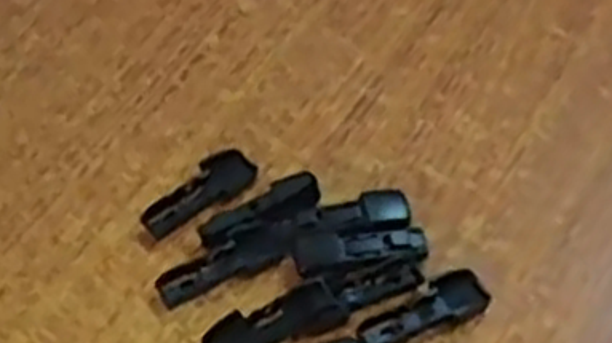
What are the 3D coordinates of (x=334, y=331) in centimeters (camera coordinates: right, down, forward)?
(1.1, 6.0, 43.8)

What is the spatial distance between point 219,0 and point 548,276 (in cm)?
20.7

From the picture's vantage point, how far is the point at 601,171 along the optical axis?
0.478m

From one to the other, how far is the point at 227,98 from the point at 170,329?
0.117 metres

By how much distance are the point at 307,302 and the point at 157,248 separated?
0.072 m

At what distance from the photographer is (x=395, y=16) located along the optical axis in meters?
0.534

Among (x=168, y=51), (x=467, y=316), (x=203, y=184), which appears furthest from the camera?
(x=168, y=51)

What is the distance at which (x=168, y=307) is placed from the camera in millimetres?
447

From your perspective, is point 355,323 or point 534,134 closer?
point 355,323

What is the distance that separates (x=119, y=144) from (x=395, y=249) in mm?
132

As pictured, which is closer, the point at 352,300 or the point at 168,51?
the point at 352,300

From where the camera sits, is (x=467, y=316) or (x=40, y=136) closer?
(x=467, y=316)

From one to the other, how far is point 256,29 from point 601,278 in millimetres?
197

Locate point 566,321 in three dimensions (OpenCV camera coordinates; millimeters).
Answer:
(97, 56, 431)

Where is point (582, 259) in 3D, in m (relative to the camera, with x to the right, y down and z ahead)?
(0.107, 0.034, 0.449)

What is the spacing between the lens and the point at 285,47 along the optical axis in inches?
20.85

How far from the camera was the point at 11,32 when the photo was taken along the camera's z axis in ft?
1.779

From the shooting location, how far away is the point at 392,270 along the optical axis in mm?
445

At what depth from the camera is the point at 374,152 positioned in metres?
0.488

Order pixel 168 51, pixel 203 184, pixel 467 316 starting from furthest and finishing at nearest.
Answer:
1. pixel 168 51
2. pixel 203 184
3. pixel 467 316

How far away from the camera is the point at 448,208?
469mm

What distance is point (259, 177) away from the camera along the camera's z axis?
48.2 cm
